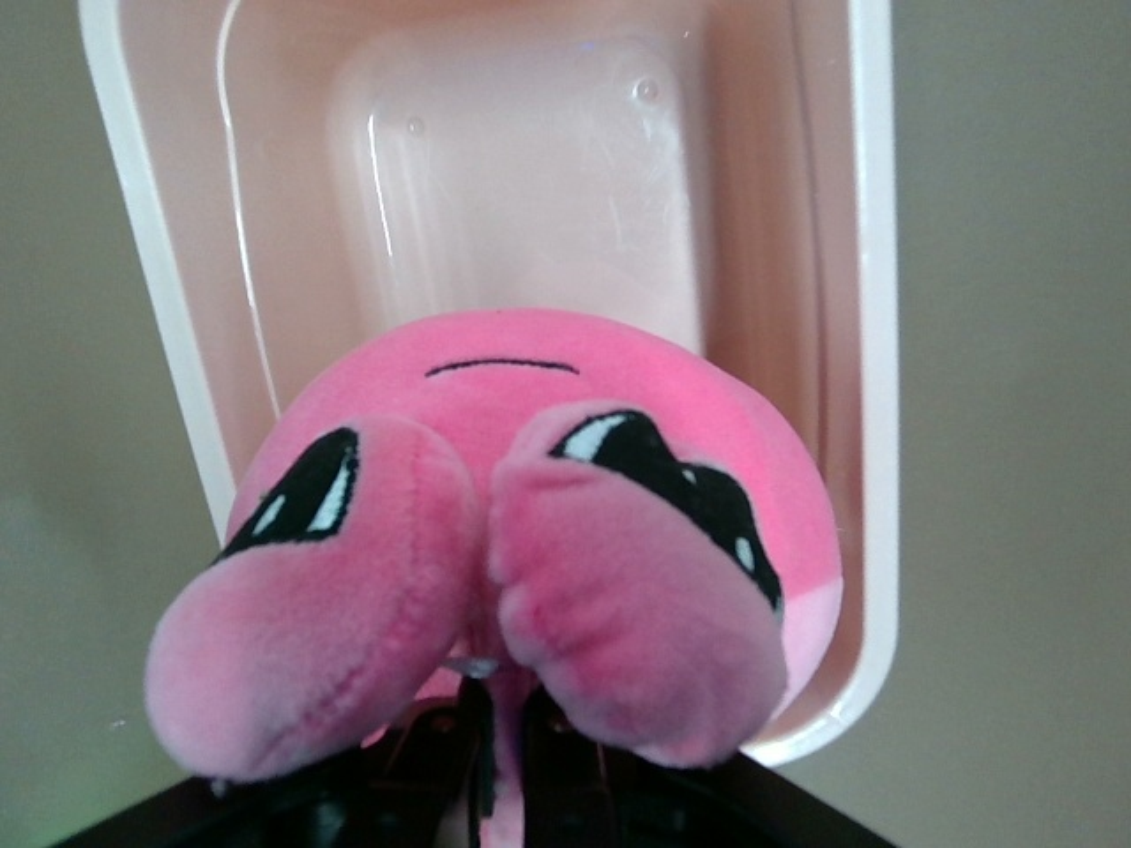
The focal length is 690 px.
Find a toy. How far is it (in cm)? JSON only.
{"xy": [520, 499], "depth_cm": 11.1}
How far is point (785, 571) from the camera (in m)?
0.158
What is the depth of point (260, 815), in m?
0.096
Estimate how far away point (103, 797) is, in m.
0.459
